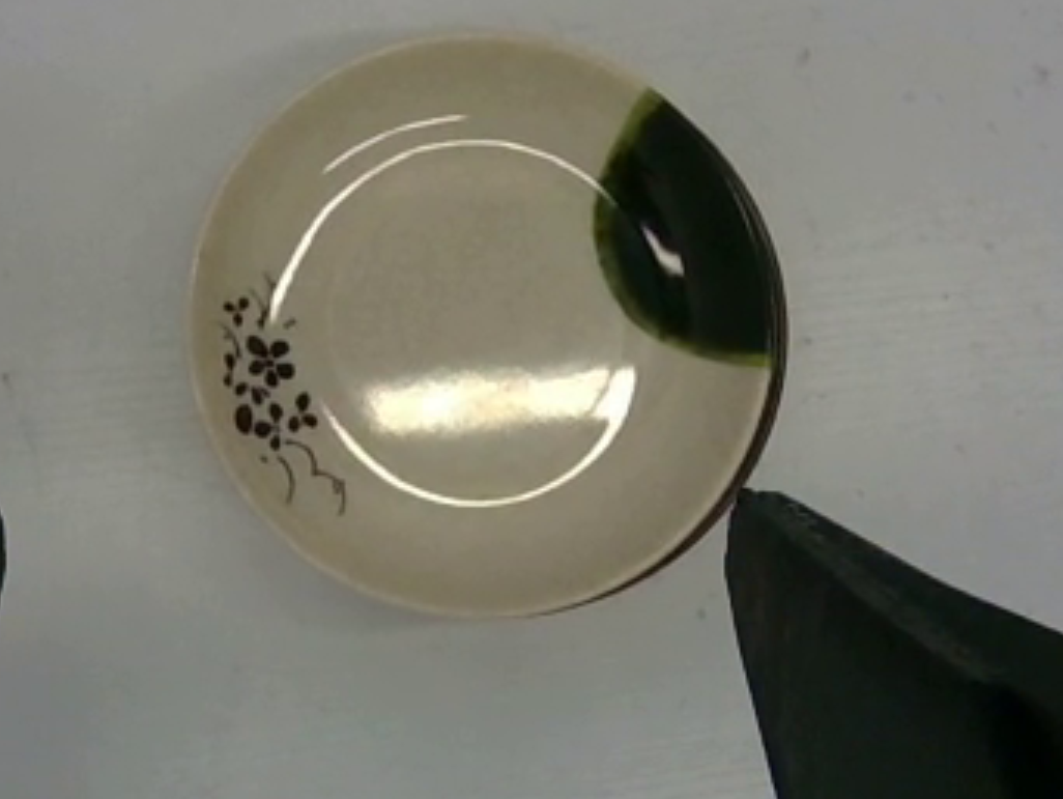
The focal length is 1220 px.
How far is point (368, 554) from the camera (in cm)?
30.5
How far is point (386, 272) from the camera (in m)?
0.32
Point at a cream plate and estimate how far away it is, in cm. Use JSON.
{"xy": [492, 303], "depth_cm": 32.1}
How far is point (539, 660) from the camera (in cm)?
36.2
